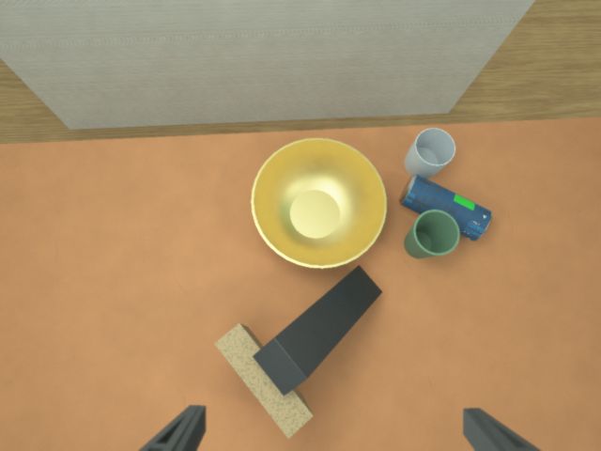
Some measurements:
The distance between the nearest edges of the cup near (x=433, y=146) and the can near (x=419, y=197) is 7 mm.
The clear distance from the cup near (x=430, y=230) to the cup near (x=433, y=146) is 75 mm.
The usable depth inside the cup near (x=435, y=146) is 63 mm.
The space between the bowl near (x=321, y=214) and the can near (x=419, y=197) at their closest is 43 mm.
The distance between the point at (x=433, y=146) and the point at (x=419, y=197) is 110 mm.
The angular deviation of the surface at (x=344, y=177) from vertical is 42 degrees.
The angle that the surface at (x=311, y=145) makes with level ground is 73 degrees.
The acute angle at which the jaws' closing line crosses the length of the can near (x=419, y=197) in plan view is 27 degrees.
